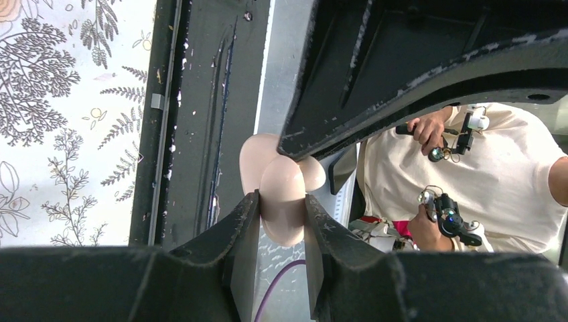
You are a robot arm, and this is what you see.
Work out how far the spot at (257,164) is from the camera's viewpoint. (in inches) About 5.9 in.
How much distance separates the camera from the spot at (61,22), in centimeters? About 19.3 cm.
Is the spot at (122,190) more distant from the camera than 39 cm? No.
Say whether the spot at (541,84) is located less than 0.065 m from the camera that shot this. No.
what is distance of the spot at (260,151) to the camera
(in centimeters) About 15.2 cm.
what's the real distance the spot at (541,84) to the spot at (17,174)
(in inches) About 11.3 in.
